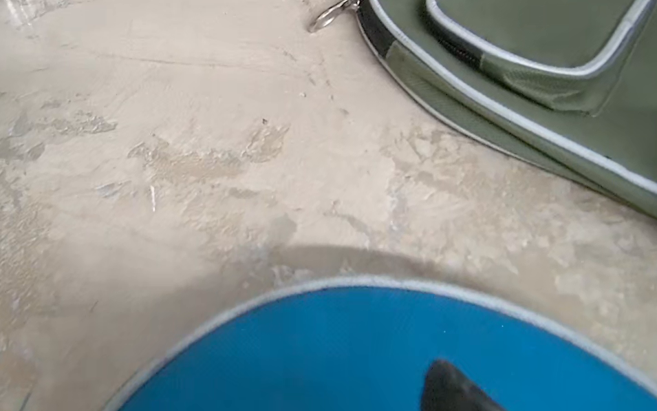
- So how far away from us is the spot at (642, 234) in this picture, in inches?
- 8.5 inches
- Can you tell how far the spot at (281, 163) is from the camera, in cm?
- 20.8 centimeters
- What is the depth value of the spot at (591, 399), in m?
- 0.150 meters
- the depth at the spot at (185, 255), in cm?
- 18.1 centimeters
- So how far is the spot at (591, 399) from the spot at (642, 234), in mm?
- 90 millimeters
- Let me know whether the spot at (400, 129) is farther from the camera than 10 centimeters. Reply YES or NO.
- YES
